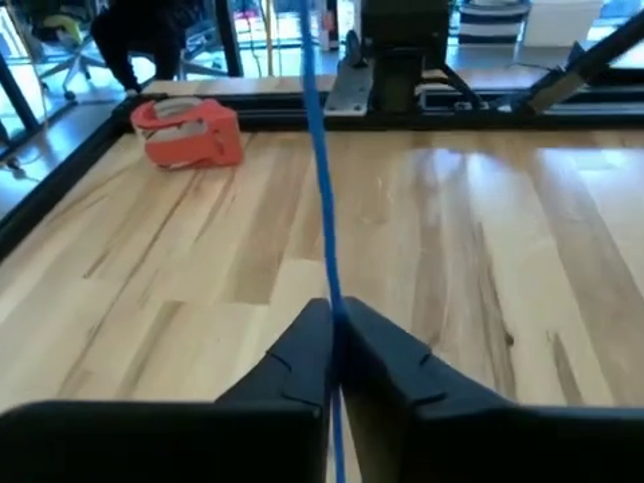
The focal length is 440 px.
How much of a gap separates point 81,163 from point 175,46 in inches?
88.47

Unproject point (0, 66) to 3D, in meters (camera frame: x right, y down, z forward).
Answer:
(-1.941, -1.061, 2.447)

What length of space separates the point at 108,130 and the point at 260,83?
24.0cm

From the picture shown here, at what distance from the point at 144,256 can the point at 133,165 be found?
0.186 meters

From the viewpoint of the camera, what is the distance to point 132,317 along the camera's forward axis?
1.096 feet

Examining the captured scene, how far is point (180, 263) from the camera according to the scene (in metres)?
0.379

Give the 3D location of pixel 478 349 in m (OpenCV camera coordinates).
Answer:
(0.103, 0.072, 0.296)

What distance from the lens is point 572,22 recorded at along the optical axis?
109.09 inches

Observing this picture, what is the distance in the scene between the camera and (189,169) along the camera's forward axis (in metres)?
0.503

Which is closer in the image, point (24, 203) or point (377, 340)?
point (377, 340)

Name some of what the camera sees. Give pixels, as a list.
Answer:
- thin blue cord [328,226]

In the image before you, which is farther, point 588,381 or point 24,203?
point 24,203

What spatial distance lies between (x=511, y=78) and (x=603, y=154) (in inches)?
6.98

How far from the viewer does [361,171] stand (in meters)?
0.473

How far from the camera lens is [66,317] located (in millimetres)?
337

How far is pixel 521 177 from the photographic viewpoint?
1.459ft

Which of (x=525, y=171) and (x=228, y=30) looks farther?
(x=228, y=30)

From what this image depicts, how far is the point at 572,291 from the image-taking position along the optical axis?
1.082 feet
